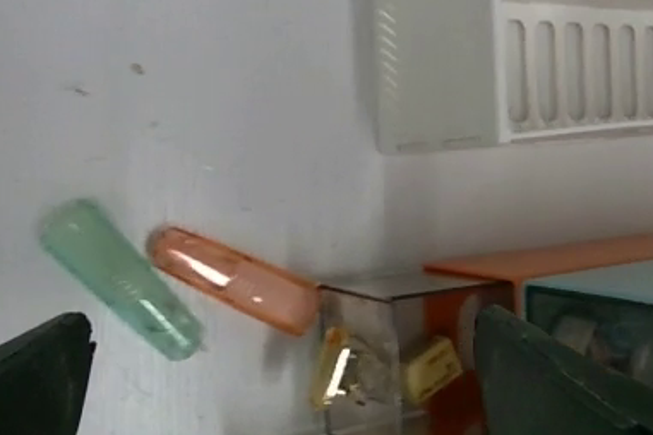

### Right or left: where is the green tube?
left

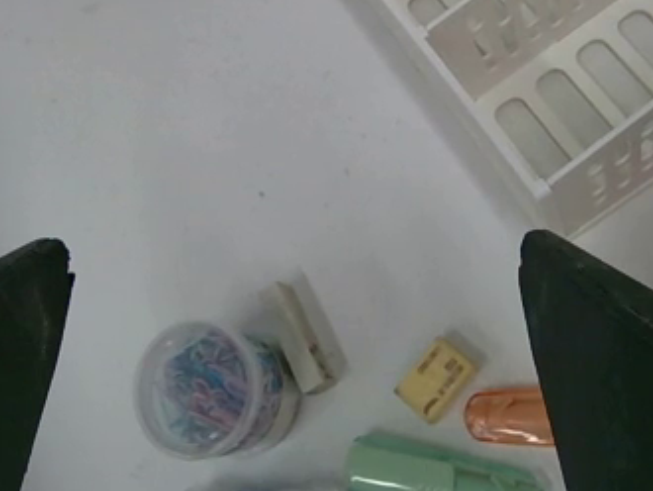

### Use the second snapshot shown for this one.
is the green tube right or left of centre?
right

